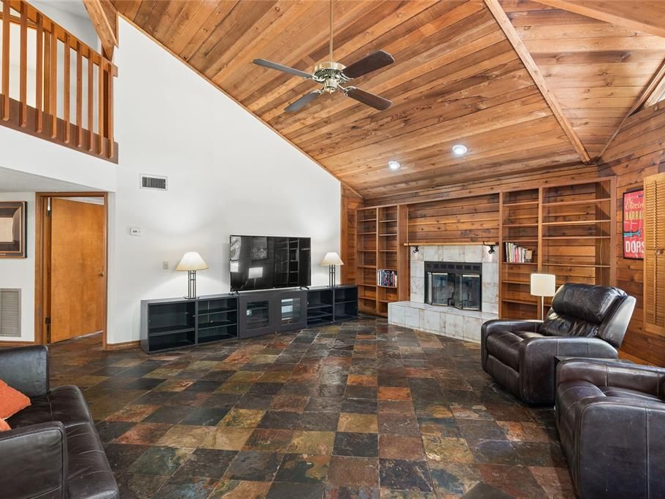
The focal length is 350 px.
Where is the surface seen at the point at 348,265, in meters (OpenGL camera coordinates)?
(0.34, -0.33, -7.34)

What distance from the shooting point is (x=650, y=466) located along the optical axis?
1645mm

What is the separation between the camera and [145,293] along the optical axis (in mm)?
4866

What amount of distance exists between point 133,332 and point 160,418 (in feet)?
7.94

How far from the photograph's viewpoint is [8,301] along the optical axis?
4749mm

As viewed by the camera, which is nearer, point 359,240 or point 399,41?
point 399,41

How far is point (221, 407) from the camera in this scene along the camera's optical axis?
2957 millimetres

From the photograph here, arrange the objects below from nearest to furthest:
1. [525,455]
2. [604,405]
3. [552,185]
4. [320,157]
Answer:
[604,405]
[525,455]
[552,185]
[320,157]

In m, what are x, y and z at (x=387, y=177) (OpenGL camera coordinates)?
(1.00, 1.29, -6.36)

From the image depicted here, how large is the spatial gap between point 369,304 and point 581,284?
14.1 ft

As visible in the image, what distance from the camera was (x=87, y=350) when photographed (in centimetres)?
459

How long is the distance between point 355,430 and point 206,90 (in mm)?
5145

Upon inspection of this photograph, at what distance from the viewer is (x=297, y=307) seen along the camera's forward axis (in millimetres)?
6033

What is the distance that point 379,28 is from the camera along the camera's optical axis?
11.4 feet

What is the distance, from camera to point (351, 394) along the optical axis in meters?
3.21

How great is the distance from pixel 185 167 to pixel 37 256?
222 cm

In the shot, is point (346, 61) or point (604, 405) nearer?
point (604, 405)

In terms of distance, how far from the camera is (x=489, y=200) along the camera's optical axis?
18.0 ft

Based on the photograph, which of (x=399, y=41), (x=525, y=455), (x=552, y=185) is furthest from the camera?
(x=552, y=185)

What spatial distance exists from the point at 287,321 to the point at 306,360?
168cm

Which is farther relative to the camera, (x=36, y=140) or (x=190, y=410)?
(x=36, y=140)

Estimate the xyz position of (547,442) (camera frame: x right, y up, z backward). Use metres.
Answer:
(1.48, -1.32, -2.39)

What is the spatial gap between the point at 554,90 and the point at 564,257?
2.26m
